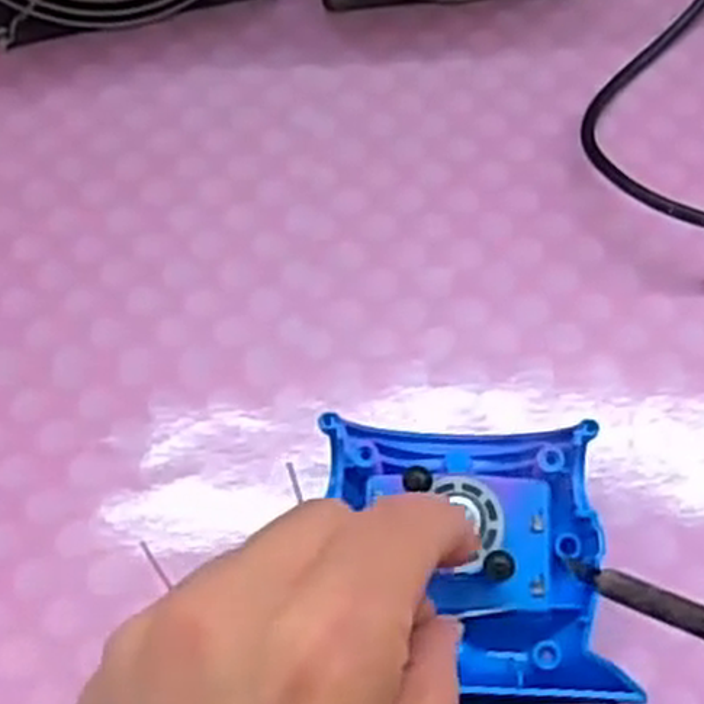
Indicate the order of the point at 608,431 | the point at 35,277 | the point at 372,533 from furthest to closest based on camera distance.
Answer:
the point at 35,277
the point at 608,431
the point at 372,533

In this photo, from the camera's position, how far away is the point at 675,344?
1.234 feet

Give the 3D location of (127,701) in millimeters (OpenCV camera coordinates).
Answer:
(-41, 64, 214)

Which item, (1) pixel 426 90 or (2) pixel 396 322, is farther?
(1) pixel 426 90

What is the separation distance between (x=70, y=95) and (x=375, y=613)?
301 millimetres

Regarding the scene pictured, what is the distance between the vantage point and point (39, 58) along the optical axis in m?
0.451

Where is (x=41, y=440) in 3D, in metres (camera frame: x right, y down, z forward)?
(-0.101, 0.028, 0.372)

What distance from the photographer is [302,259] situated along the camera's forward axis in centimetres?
40.2

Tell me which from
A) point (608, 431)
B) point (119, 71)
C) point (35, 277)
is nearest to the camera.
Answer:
point (608, 431)

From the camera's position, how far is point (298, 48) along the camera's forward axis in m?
0.446

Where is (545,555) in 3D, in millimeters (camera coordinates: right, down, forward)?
(55, 58, 319)

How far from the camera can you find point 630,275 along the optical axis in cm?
38.9

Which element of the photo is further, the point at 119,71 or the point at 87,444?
the point at 119,71

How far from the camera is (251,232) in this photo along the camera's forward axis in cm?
40.9

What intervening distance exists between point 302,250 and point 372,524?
186 millimetres

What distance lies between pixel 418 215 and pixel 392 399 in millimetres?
75

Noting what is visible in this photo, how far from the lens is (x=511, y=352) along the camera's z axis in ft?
1.234

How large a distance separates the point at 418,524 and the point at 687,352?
0.570ft

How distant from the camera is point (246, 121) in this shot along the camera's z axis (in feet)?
1.415

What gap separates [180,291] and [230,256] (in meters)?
0.022

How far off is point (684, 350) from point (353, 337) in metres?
0.114

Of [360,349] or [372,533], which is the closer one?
[372,533]

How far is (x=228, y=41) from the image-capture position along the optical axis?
0.448 meters
